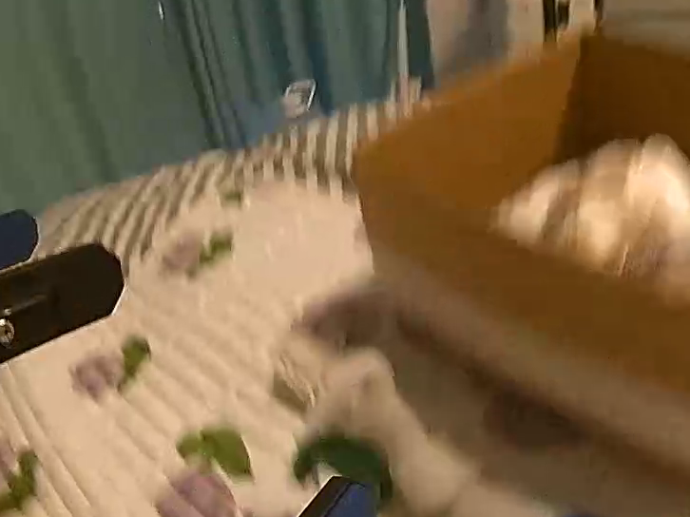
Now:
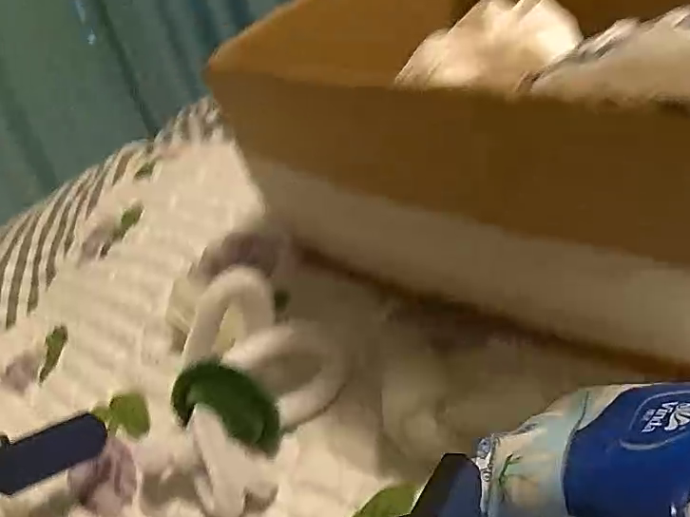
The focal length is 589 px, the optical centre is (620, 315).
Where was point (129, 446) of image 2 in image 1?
[227, 483]
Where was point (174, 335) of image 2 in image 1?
[276, 385]
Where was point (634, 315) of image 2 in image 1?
out of view
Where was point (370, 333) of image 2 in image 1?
[469, 420]
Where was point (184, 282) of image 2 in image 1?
[288, 335]
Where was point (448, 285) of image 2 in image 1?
[555, 399]
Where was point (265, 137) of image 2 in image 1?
[405, 238]
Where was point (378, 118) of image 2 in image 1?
[536, 268]
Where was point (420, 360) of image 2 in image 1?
[516, 454]
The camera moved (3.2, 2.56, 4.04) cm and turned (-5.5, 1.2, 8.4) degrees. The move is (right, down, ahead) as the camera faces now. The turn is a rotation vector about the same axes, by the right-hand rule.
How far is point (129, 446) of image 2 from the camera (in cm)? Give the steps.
In image 1: (227, 483)
Lens distortion: too large to triangulate
Estimated depth ≈ 17.2 cm
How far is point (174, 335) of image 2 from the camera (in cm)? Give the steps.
In image 1: (276, 385)
Lens distortion: too large to triangulate
Estimated depth ≈ 21.1 cm
